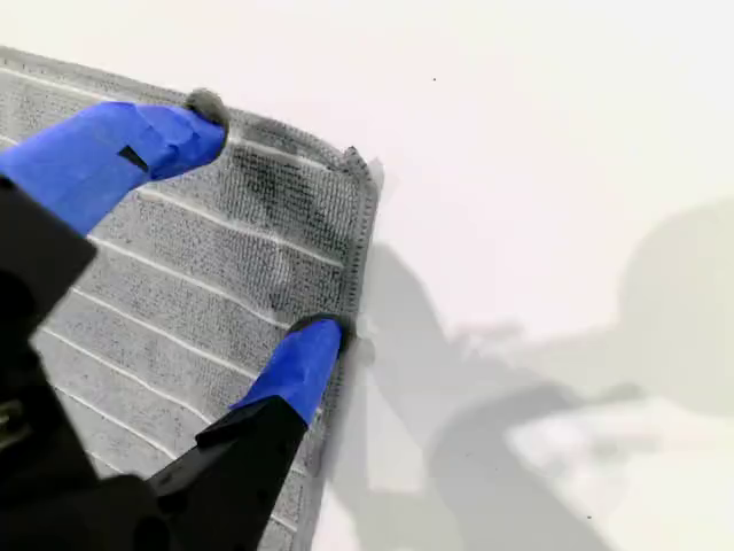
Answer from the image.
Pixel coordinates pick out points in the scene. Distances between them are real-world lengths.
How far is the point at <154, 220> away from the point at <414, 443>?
11 centimetres
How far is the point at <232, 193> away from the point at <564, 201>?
10 centimetres
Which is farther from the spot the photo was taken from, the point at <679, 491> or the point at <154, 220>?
the point at <154, 220>
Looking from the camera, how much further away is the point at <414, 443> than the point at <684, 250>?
5 centimetres
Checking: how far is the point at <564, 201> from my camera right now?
12 centimetres
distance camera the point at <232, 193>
16 centimetres
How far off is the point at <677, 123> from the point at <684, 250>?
3 centimetres
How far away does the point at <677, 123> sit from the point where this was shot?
11 centimetres
